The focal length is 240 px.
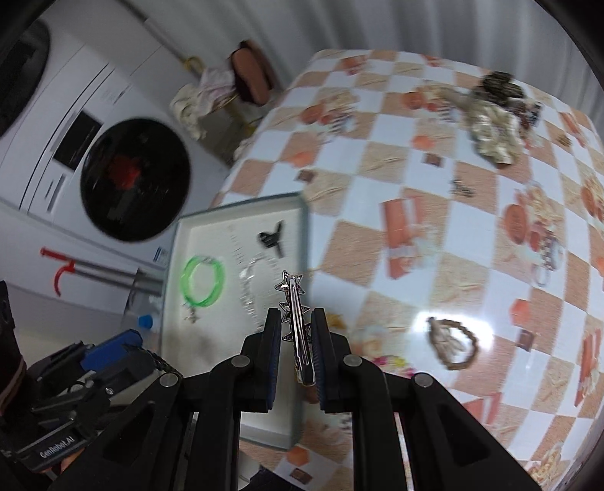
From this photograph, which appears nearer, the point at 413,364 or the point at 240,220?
the point at 413,364

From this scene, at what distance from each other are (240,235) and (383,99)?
1.054 feet

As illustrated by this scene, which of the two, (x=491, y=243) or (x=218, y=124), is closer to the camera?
(x=491, y=243)

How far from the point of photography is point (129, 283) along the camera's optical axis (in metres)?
0.631

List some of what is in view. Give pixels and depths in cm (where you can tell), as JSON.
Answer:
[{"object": "braided bracelet", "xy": [452, 342]}, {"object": "small charm", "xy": [463, 189], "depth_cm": 23.3}, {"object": "checked tablecloth", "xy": [415, 180], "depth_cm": 26.0}, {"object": "washing machine", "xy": [134, 180], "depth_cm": 69.5}, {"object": "silver star-studded hair clip", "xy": [297, 314], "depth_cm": 12.4}]

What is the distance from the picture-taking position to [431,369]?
187mm

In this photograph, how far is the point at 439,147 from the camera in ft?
0.861

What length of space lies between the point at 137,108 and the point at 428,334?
1029 mm

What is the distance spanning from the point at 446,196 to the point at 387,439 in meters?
0.270

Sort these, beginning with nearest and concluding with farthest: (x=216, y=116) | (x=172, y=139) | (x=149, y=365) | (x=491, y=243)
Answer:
(x=149, y=365)
(x=491, y=243)
(x=172, y=139)
(x=216, y=116)

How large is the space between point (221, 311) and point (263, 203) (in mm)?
151

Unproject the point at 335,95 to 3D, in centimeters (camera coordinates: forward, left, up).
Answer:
(36.2, -6.2, 27.2)

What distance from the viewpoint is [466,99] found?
0.248m

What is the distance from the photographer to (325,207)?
0.956ft

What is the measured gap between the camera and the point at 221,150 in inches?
49.99

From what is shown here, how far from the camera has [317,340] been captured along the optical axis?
3.77 inches

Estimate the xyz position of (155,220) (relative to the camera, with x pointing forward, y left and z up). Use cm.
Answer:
(83.8, 60.1, 11.1)

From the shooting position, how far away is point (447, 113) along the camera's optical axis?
27.4 centimetres
